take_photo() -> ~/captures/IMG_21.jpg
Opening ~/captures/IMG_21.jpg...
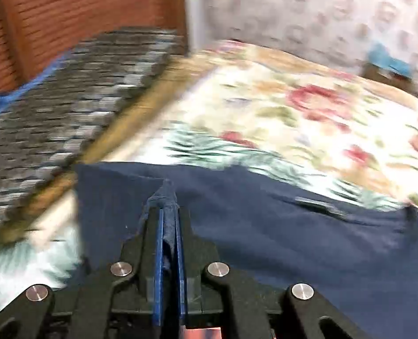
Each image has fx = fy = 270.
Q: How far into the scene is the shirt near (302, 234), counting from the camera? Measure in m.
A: 0.210
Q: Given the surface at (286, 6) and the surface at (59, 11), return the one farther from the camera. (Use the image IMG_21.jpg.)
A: surface at (286, 6)
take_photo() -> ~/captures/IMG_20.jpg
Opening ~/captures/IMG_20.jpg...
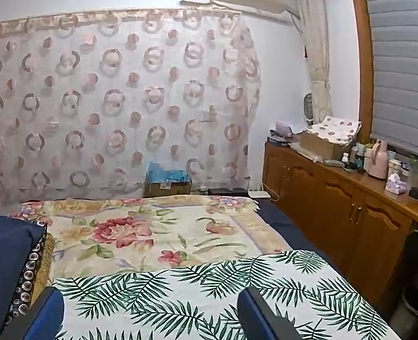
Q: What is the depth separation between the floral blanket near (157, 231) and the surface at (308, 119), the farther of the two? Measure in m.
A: 1.247
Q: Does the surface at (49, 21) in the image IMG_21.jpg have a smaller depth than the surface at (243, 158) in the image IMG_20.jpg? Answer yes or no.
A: yes
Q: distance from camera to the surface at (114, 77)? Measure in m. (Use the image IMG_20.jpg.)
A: 1.981
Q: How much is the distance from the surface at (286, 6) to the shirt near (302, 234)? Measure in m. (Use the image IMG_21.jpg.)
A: 1.994
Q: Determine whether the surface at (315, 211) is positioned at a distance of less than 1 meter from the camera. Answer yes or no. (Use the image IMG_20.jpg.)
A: no
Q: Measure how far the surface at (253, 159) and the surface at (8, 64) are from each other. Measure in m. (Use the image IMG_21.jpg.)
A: 0.829
